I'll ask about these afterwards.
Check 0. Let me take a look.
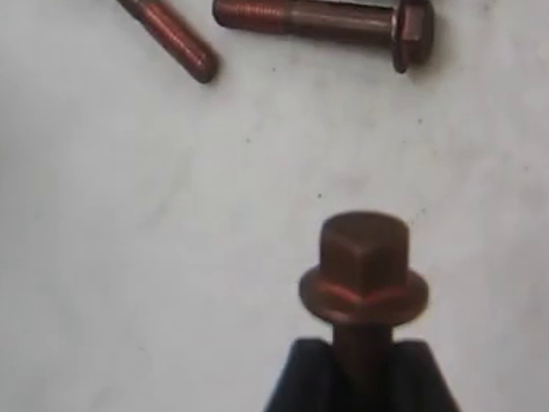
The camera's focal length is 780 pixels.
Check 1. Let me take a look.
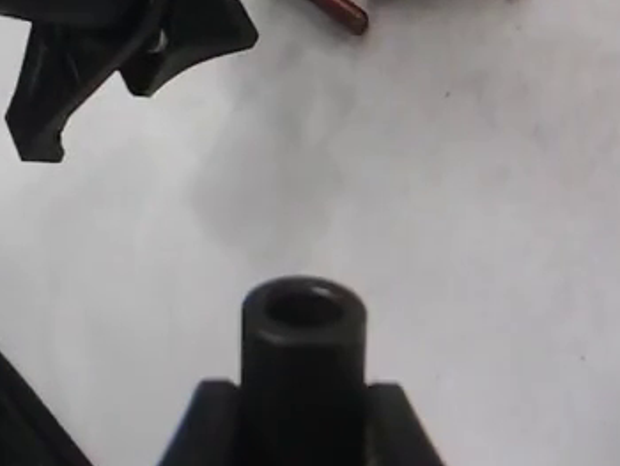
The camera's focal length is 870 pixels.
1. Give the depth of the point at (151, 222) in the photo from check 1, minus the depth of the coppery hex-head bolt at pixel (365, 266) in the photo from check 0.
299 mm
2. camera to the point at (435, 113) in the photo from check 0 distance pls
204 mm
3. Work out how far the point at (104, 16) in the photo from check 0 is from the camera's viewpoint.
248 mm
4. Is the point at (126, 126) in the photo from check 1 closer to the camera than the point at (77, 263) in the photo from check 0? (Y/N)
N
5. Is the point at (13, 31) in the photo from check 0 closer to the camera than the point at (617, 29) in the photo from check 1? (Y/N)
Y
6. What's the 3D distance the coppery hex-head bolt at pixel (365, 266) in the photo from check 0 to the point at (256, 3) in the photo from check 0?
140 mm
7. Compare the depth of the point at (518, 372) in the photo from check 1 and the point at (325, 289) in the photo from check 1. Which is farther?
The point at (518, 372) in the photo from check 1
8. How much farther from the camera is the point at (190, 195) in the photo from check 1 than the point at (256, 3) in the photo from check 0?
167 mm
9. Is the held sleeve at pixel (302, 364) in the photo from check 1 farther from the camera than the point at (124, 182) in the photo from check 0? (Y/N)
N
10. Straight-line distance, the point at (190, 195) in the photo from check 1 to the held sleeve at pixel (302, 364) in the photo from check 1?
292 mm
